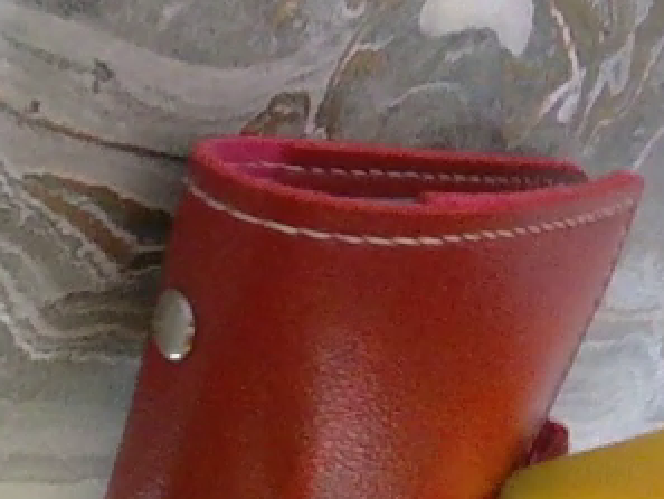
sensor-to-point at <403, 497> distance:
9.5 cm.
the point at <551, 224> range from camera:
9.2 cm.
farther one between the point at <642, 415> and the point at <63, 332>:
The point at <642, 415>.
the point at <63, 332> ↔ the point at <403, 497> distance:
4.0 cm.
distance camera to the point at <515, 419>:
10.7 cm.
point-to-point distance the point at <515, 419>–the point at <642, 415>:
10.8 cm.
the point at <551, 224> ↔ the point at <381, 374> distance:
2.4 cm.
the point at <463, 439> z-depth:
9.9 cm.
